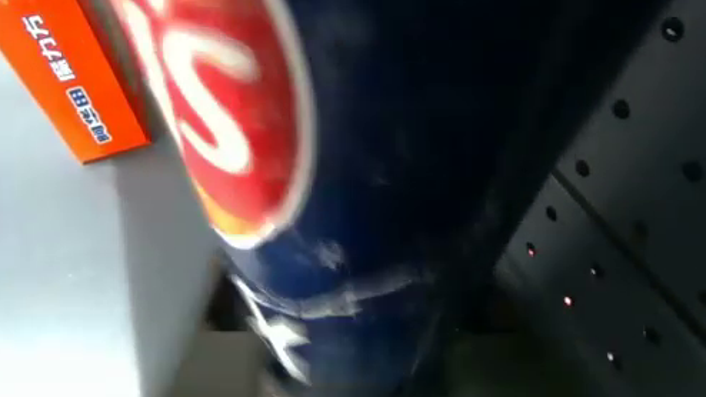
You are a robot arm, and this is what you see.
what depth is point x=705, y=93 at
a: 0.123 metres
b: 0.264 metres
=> a
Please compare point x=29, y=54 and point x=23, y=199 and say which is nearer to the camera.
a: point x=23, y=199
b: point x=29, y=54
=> b
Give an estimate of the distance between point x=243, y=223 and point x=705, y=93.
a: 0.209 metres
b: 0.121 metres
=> b
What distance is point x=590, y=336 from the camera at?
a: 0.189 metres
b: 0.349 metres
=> a
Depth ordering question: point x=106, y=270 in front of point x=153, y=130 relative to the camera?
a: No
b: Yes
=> b
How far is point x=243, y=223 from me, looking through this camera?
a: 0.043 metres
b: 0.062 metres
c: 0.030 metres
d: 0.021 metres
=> b
